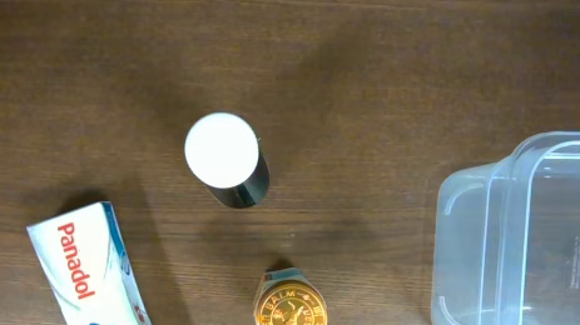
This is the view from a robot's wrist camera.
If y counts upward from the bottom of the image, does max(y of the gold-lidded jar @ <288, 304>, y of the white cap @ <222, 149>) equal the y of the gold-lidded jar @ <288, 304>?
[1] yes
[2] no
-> [2]
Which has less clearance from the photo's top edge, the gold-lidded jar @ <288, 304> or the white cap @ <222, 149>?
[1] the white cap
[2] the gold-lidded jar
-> [1]
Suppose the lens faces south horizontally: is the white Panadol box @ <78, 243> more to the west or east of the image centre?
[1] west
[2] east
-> [2]
